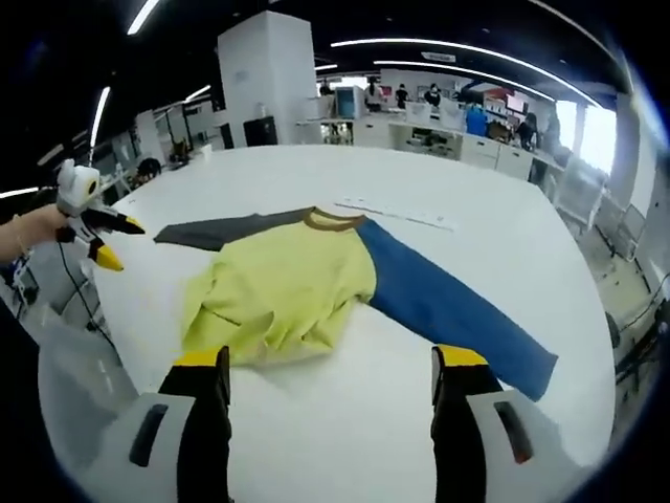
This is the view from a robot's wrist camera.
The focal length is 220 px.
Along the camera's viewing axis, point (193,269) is 39.1 centimeters out.
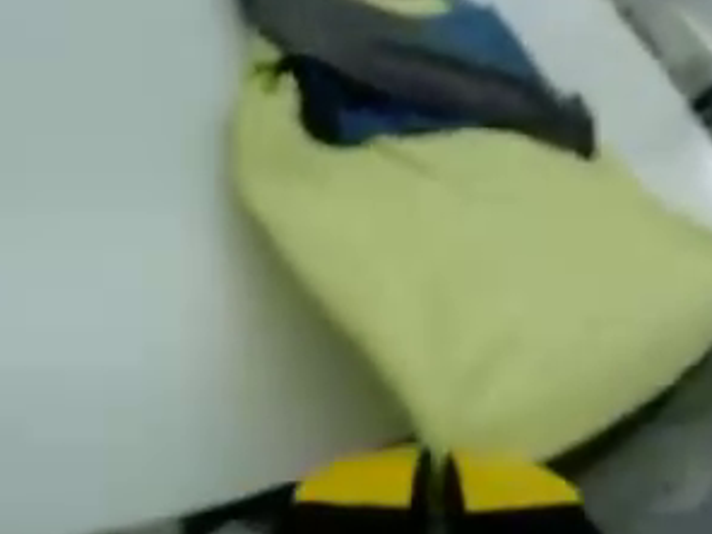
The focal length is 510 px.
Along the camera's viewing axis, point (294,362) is 21.0 centimeters out.
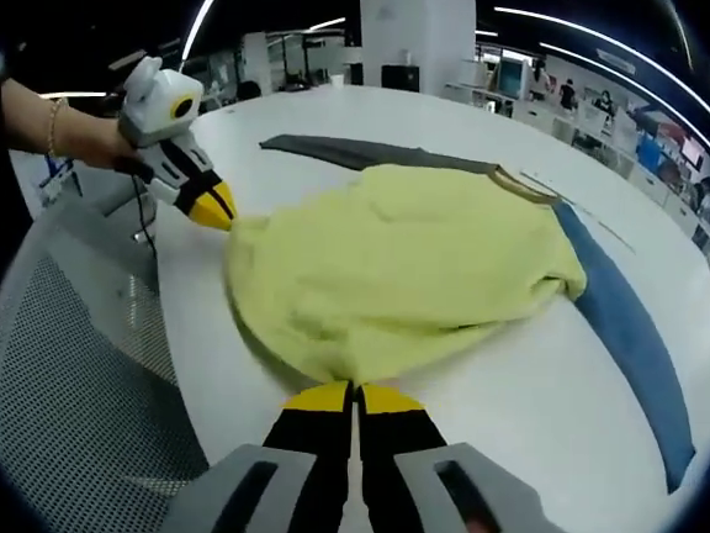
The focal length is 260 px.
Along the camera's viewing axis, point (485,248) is 23.5 centimeters out.
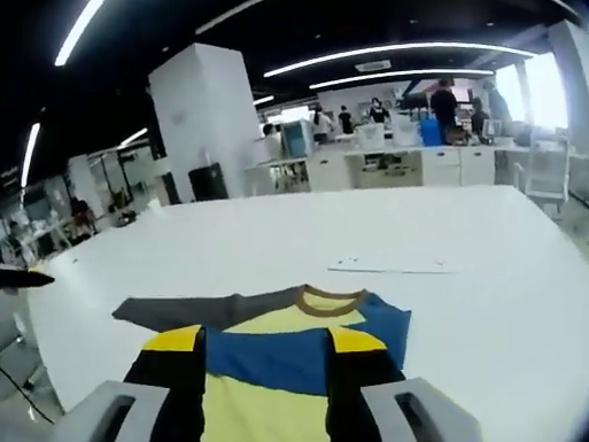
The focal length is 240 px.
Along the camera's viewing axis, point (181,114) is 276.7 centimeters out.
